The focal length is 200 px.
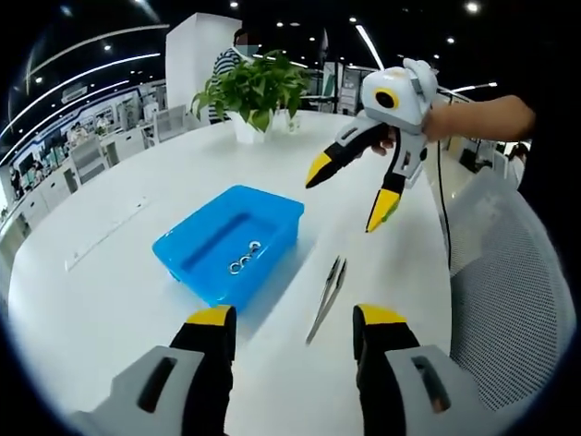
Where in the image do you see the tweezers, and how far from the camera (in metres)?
(328, 295), 0.208 metres

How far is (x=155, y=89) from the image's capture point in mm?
3403

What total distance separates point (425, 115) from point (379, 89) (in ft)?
0.193

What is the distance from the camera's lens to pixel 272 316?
18.6 centimetres

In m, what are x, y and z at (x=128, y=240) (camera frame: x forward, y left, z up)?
(0.260, 0.290, -0.039)

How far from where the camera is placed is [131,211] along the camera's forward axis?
329 millimetres

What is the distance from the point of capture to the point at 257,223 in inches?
12.02

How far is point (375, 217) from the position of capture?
7.78 inches

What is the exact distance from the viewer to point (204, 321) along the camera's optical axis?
3.23 inches

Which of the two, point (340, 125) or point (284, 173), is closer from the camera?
point (284, 173)

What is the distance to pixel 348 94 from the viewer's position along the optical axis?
17.102 ft

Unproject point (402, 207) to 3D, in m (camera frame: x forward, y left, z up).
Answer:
(0.360, -0.233, 0.023)

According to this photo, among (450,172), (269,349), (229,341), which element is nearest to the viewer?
(229,341)

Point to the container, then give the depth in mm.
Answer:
[225,239], 273 mm

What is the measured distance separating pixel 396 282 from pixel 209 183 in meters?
0.417

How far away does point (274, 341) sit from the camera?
6.43 inches

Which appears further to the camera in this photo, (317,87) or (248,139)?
(317,87)

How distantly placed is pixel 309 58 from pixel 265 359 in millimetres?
6109

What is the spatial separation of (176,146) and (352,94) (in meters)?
6.265
